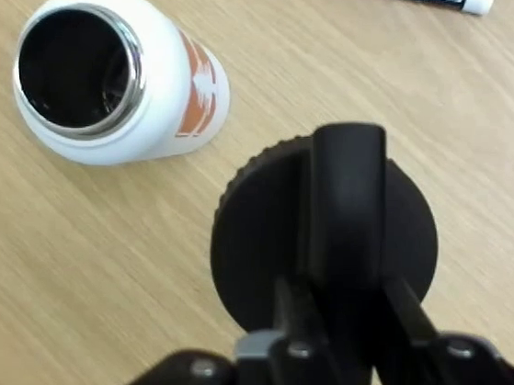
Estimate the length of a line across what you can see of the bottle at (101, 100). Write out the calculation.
Physical span: about 8.8 cm
Opposite edges: (57, 154), (170, 19)
Span in pixels = sqrt((170 - 57)^2 + (154 - 19)^2) = 176 px
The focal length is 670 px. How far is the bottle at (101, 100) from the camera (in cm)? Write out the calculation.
Depth = focal length * physical span / span in pixels = 670 * 8.8 / 176 = 33.5 cm
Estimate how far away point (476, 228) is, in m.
0.519
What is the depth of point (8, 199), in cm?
57.2
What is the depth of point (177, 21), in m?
0.526
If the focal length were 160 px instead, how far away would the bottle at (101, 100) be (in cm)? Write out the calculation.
Depth = focal length * physical span / span in pixels = 160 * 8.8 / 176 = 8.0 cm
